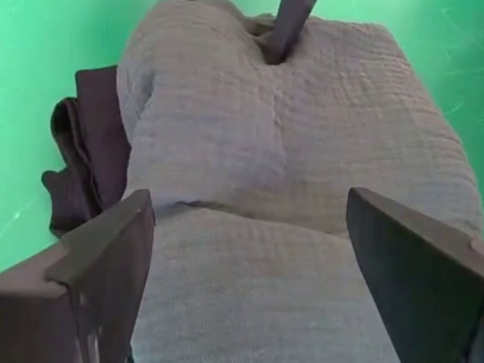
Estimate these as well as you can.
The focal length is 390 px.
The black garment at [90, 149] lies ahead of the gripper tips, along the gripper axis, by 8 cm.
Measured sideways from the fingers, the position of the black garment at [90, 149] is 7 cm to the left.
